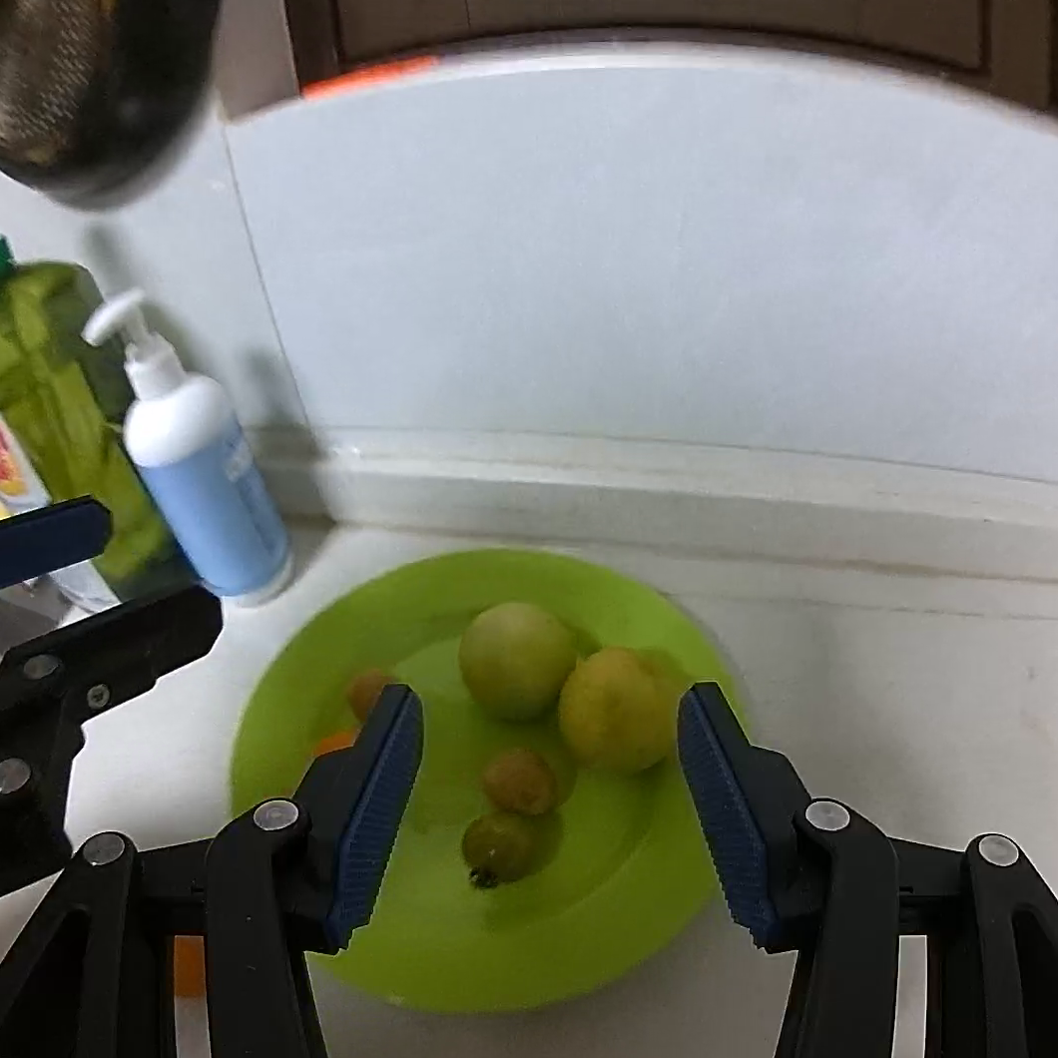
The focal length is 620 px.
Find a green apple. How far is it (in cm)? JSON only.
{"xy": [516, 658], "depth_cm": 24.8}
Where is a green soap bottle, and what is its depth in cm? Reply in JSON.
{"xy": [32, 383], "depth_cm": 21.3}
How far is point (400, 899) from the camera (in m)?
0.205
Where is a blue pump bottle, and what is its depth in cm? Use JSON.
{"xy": [202, 473], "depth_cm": 26.5}
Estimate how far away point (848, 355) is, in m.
0.254
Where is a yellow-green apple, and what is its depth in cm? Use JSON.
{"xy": [613, 708], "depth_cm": 21.9}
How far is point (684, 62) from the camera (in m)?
0.183
